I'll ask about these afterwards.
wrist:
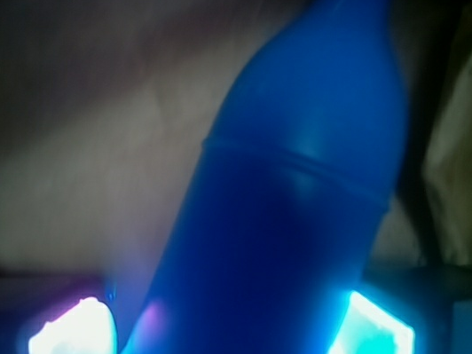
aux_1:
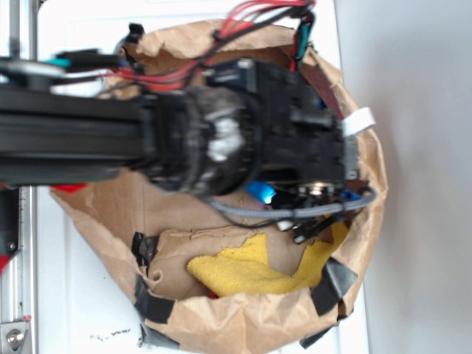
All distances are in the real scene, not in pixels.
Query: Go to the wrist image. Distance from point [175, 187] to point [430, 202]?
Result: 2.9in
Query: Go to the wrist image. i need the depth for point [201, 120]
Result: 3.0in
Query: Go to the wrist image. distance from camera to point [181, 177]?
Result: 3.0in
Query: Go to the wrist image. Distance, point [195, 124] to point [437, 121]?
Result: 2.7in
